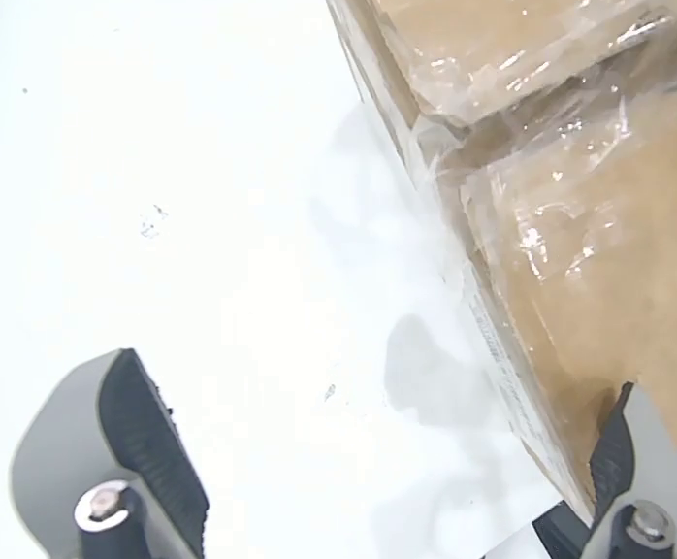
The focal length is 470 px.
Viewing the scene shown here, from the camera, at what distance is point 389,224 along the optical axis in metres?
0.310

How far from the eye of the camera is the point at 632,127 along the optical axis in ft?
0.400

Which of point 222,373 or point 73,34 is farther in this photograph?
point 73,34

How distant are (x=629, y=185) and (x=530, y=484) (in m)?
0.224

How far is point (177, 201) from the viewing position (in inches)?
13.44

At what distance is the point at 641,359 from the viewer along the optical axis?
0.119 meters

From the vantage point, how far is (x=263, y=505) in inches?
12.11

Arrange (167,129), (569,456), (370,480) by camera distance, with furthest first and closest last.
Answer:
(167,129) → (370,480) → (569,456)

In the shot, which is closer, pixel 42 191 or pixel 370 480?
pixel 370 480

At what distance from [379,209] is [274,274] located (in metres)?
0.082

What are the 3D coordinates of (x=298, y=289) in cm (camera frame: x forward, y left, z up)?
(31.7, 2.6, -0.7)

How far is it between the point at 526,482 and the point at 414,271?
0.515ft

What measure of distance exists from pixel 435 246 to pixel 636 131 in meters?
0.183

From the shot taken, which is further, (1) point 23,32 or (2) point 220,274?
(1) point 23,32

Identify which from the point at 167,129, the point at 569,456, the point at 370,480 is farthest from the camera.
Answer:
the point at 167,129

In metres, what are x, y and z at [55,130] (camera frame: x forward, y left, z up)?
(0.365, 0.202, 0.105)

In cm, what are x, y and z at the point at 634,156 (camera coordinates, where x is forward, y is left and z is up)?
(12.1, -7.9, 3.3)

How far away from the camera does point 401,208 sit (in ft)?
1.016

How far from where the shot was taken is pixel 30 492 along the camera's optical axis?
0.084 m

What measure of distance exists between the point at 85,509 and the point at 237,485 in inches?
10.21

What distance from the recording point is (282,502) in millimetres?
305

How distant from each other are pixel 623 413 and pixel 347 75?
0.938 feet

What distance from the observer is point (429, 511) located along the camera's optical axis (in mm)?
284
